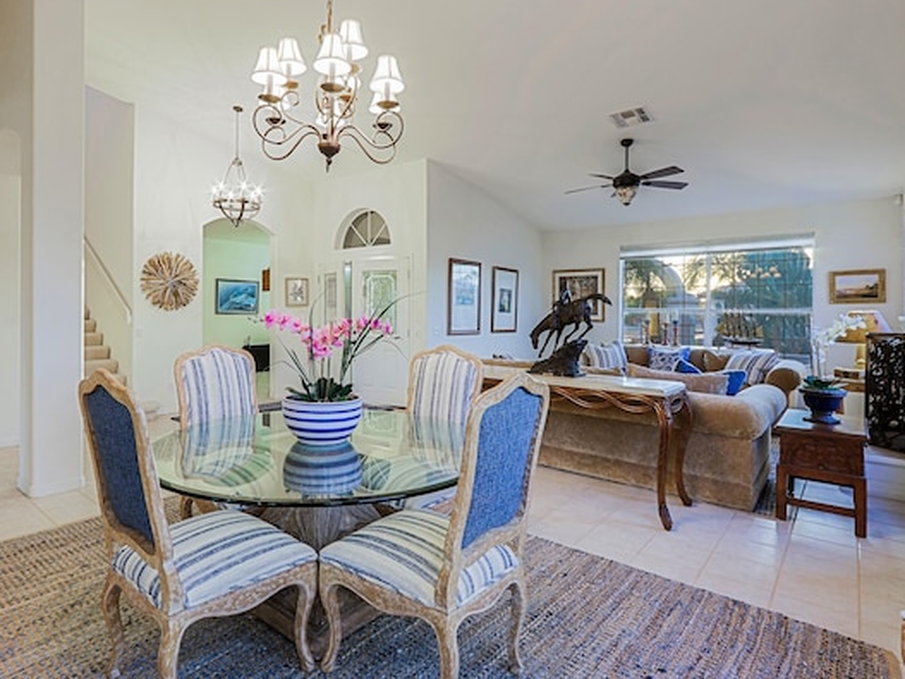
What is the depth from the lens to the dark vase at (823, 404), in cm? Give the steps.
Edges: (801, 394), (846, 394)
True size parallel to the image plane ≈ 26.5 cm
Size in pixels = 846 - 801 = 45 px
Focal length ≈ 540 px
Depth = focal length * true size / size in pixels = 540 * 26.5 / 45 = 318.0 cm
